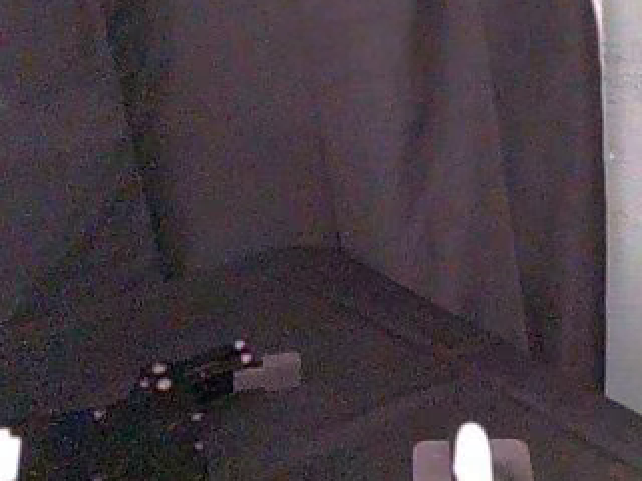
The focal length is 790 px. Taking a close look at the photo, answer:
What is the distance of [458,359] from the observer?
0.63 m

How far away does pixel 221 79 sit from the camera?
80.5 cm

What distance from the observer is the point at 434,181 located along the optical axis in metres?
0.89

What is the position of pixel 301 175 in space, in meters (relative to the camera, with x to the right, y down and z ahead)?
(-0.019, -0.072, 0.874)

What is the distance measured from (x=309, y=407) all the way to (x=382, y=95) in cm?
38.3

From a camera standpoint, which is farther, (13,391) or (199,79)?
(199,79)

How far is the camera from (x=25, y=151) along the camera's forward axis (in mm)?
753

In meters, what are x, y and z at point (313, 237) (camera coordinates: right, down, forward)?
(-0.006, -0.004, 0.908)

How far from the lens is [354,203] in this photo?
90.0 cm

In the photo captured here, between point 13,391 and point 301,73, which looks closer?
point 13,391

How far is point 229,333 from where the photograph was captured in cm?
72.8

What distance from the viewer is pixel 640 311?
899 mm

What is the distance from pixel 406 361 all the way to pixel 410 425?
0.09 meters

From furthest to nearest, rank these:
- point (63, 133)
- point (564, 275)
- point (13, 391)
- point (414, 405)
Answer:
point (564, 275)
point (63, 133)
point (13, 391)
point (414, 405)

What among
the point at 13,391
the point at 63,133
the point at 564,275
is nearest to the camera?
the point at 13,391

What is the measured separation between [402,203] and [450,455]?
758 millimetres

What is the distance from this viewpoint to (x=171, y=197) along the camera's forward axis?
2.744 ft

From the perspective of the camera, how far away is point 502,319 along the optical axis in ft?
3.12

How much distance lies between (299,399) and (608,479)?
0.23 meters

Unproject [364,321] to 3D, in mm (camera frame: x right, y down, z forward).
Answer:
(40, 71, 712)

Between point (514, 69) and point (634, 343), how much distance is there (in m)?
0.36

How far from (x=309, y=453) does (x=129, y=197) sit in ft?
1.22

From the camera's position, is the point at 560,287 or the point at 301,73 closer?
the point at 301,73
